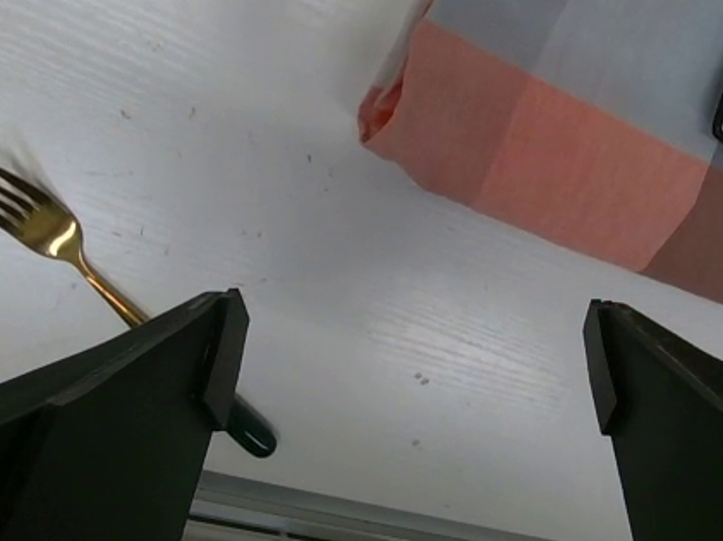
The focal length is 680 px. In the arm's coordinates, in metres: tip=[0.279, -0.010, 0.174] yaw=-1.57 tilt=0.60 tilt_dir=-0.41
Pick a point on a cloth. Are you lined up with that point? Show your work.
Cloth: at (550, 102)
Where the gripper would land if lowered straight down: (329, 154)
Offset right in the picture: about 0.098 m
Offset up in the picture: about 0.022 m
Picture right, in the arm's axes = (cos(yaw), sin(yaw)) = (cos(-1.57), sin(-1.57)) = (0.001, -1.000)
Picture up, in the arm's axes = (-sin(yaw), cos(yaw)) = (1.000, 0.001)
Move = offset right * picture right + offset up * picture up = 0.098 * (0.001, -1.000) + 0.022 * (1.000, 0.001) = (0.022, -0.098) m
Goal = tip + move = (0.279, -0.010) + (0.022, -0.098) = (0.301, -0.108) m
Distance to move = sqrt(0.022^2 + (-0.098)^2) = 0.100 m
Lined up (within 0.02 m)? 0.100 >= 0.02, so no
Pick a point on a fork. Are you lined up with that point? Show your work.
Fork: at (19, 208)
Where the gripper would land if lowered straight down: (329, 154)
Offset right in the picture: about -0.128 m
Offset up in the picture: about -0.016 m
Picture right, in the arm's axes = (cos(yaw), sin(yaw)) = (cos(-1.57), sin(-1.57)) = (0.001, -1.000)
Picture up, in the arm's axes = (-sin(yaw), cos(yaw)) = (1.000, 0.001)
Move = offset right * picture right + offset up * picture up = -0.128 * (0.001, -1.000) + (-0.016) * (1.000, 0.001) = (-0.016, 0.128) m
Goal = tip + move = (0.279, -0.010) + (-0.016, 0.128) = (0.263, 0.118) m
Distance to move = sqrt((-0.016)^2 + 0.128^2) = 0.129 m
Lined up (within 0.02 m)? 0.129 >= 0.02, so no
